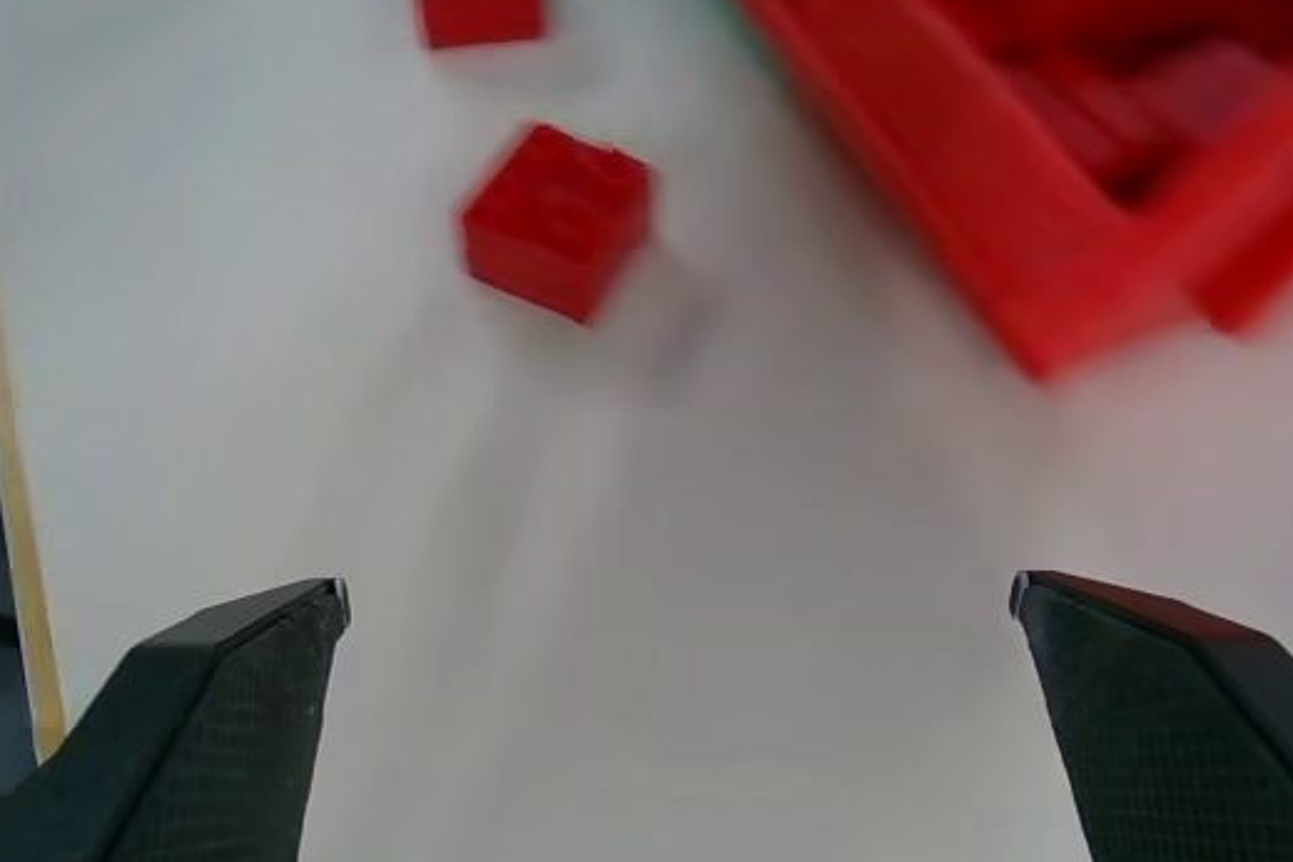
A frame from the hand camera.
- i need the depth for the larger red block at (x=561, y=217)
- Estimated at 19.6 cm.
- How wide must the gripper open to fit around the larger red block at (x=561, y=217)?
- Close to 3.4 cm.
